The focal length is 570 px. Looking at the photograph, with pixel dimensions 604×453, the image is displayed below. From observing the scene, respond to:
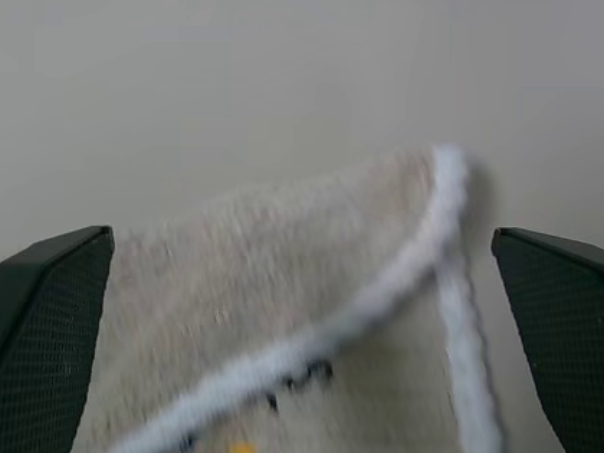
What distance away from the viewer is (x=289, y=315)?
0.486 feet

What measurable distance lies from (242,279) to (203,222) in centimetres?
2.2

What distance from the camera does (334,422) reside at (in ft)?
0.453

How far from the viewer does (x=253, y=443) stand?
0.447ft

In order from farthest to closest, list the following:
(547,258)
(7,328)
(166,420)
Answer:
(166,420) > (547,258) > (7,328)

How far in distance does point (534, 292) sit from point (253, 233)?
82mm

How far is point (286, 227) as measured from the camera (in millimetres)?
162

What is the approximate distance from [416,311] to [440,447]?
0.032 m

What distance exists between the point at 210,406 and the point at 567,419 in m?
0.080

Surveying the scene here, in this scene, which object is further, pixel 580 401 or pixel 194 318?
pixel 194 318

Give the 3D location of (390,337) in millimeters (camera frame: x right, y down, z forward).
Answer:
(22, 27, 147)

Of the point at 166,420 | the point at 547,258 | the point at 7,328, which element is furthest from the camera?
the point at 166,420

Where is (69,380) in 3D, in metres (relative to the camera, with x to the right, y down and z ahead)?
(-0.032, 0.021, 0.077)

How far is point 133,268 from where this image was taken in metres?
0.158

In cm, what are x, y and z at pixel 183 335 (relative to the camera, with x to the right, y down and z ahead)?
(-3.1, 2.8, 14.6)

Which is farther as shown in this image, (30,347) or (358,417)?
(358,417)

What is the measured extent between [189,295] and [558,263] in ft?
0.309

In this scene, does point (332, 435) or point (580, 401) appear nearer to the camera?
point (580, 401)

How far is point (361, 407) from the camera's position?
5.48 inches

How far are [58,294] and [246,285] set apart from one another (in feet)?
0.264

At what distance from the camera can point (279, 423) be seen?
138 mm

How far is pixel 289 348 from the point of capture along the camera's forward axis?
144 mm

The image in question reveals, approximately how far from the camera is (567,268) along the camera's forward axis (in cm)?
8.4
